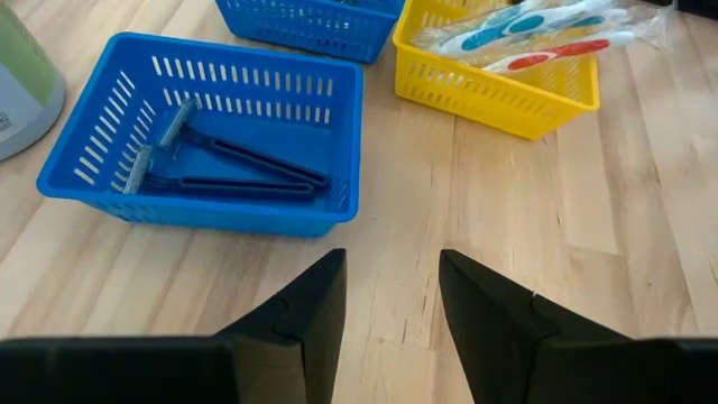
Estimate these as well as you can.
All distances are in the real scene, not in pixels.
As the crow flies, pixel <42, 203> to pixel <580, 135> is 0.406 meters.
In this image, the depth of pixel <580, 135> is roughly 0.318 meters.
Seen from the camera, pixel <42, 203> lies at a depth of 0.221 meters.
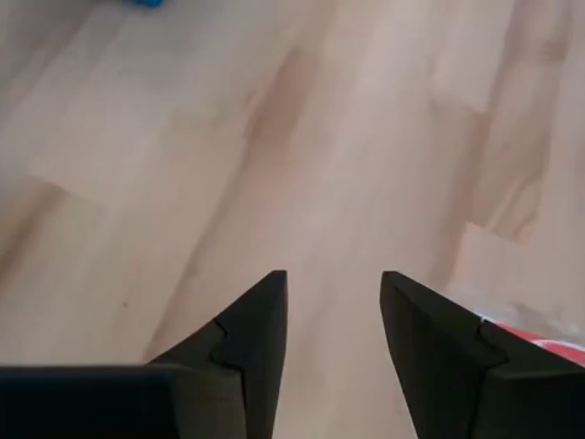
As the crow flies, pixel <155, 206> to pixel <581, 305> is 0.260 meters.
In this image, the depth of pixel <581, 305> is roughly 0.239 meters.
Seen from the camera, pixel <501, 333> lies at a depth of 0.067 meters.
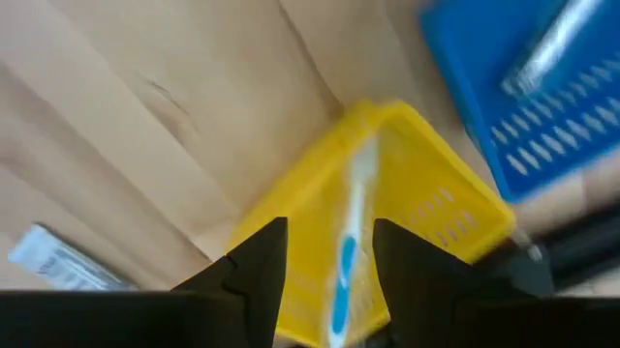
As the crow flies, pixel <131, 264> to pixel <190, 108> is 0.134 meters.
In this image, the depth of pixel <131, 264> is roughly 0.231 meters.
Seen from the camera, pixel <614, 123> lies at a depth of 0.161 meters.
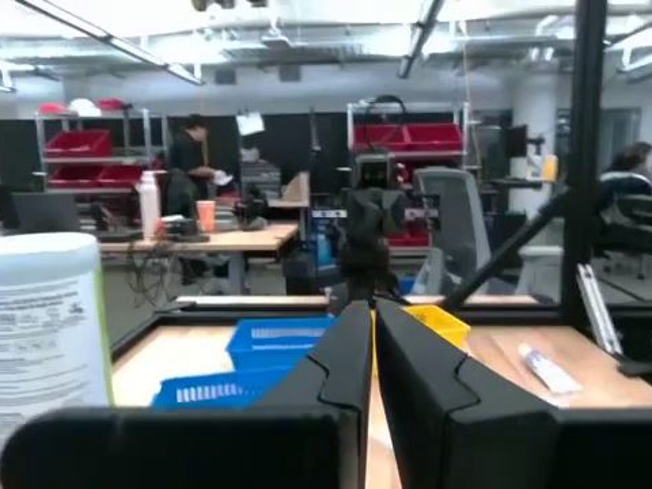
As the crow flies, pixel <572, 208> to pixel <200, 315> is 0.667 meters.
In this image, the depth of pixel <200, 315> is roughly 0.798 meters.
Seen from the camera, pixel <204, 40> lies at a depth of 4.622 meters.
